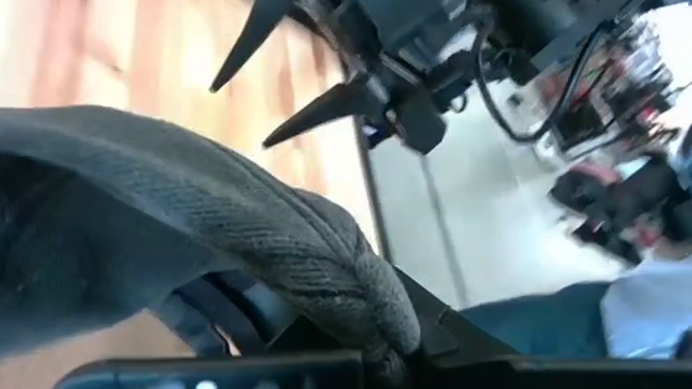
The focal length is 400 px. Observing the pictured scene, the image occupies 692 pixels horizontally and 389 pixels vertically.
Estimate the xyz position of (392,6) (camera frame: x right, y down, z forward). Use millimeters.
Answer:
(24, -98, 213)

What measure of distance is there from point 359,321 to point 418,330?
1.0cm

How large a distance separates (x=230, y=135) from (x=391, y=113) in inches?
6.64

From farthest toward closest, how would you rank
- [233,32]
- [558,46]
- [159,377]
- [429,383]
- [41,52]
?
[233,32], [41,52], [558,46], [429,383], [159,377]

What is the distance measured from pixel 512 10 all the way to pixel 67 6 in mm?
318

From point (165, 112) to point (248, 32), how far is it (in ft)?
0.417

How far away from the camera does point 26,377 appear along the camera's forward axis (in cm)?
19.3

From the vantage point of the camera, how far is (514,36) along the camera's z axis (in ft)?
0.801

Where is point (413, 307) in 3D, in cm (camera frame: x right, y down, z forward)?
(1.3, 2.1, 7.6)

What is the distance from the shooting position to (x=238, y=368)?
0.115 feet

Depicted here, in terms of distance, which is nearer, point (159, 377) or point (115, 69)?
point (159, 377)

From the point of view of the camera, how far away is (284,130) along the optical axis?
26.3cm

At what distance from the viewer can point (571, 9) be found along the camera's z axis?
0.228 m

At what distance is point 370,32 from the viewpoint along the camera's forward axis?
0.242 m

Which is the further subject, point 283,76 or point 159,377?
point 283,76

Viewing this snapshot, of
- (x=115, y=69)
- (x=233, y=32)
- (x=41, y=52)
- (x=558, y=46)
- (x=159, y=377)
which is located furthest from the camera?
(x=233, y=32)

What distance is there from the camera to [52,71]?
271mm

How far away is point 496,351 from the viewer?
0.199 feet

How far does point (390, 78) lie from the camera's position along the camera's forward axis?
0.827 feet

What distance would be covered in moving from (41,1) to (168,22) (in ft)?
0.331

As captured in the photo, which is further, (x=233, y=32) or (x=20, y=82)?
(x=233, y=32)

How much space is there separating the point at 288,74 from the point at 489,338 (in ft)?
1.460

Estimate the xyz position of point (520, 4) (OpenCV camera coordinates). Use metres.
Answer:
(0.099, -0.108, 0.233)
